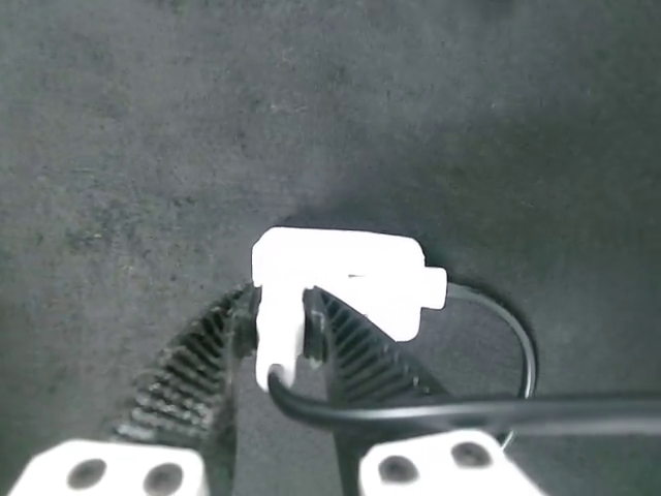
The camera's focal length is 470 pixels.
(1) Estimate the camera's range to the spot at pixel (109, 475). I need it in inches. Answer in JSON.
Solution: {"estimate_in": 2.8}
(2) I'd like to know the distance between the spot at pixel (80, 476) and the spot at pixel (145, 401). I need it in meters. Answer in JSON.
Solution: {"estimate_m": 0.016}
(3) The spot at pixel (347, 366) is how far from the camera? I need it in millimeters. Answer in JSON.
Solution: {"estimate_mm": 101}
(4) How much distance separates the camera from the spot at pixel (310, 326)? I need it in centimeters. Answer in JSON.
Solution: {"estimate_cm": 12.1}
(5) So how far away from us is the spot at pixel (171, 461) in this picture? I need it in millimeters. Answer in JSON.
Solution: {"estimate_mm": 74}
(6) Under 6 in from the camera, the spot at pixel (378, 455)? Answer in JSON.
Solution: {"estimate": true}
